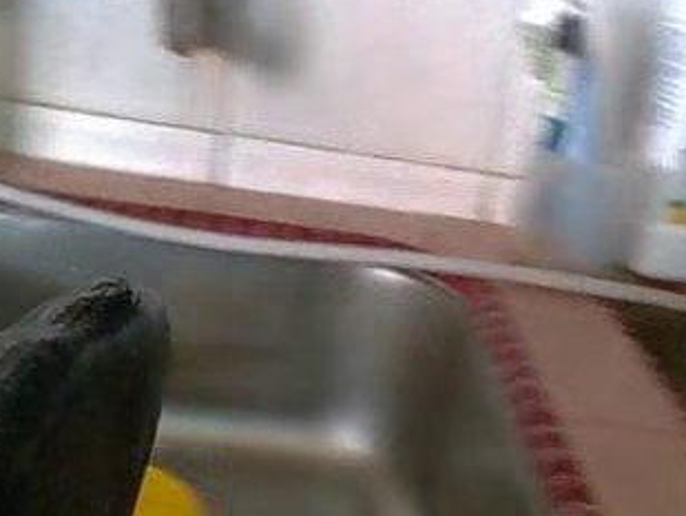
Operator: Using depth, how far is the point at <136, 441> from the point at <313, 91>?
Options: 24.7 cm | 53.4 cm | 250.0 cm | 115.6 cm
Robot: 53.4 cm
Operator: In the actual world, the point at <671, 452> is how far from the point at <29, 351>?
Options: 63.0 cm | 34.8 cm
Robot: 34.8 cm
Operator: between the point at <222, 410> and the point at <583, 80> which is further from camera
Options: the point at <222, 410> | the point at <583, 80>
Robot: the point at <222, 410>
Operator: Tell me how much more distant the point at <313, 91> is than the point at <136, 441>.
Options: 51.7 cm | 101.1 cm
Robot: 51.7 cm
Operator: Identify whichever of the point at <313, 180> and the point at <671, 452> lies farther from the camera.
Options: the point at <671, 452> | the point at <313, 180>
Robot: the point at <313, 180>
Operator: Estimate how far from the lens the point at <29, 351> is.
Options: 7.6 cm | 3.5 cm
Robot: 7.6 cm
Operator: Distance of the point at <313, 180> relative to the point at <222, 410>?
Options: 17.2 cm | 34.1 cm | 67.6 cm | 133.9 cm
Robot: 17.2 cm
